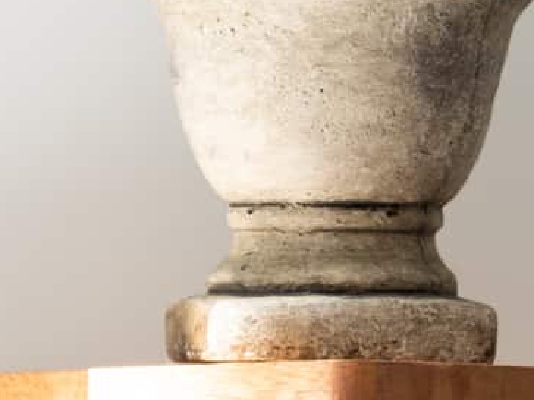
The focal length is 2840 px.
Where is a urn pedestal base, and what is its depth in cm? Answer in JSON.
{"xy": [330, 292], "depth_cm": 83.9}
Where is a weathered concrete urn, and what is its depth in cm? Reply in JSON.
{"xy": [335, 126], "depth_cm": 84.6}
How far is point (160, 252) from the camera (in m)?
1.000
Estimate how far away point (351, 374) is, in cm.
76.8
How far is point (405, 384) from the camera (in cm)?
77.6
